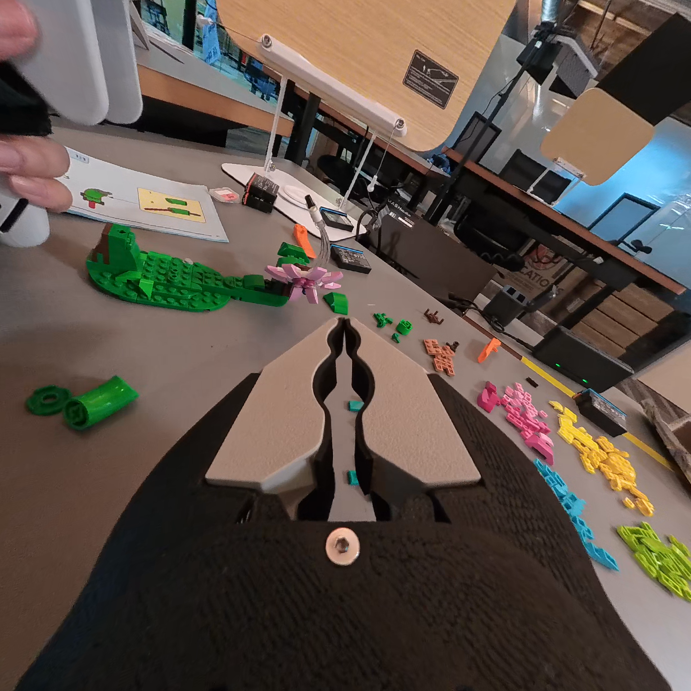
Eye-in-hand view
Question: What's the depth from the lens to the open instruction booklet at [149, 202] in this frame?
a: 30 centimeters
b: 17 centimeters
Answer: a

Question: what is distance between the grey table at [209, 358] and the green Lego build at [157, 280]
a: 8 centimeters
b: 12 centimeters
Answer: a

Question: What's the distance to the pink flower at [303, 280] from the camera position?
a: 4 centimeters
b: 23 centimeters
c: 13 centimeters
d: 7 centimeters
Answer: b

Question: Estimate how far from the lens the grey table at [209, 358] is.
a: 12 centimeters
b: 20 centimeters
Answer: b

